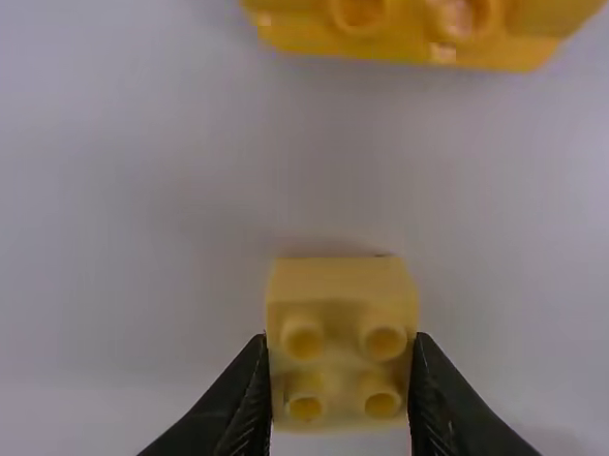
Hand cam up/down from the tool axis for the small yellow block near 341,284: up
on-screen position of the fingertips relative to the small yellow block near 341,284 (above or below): below
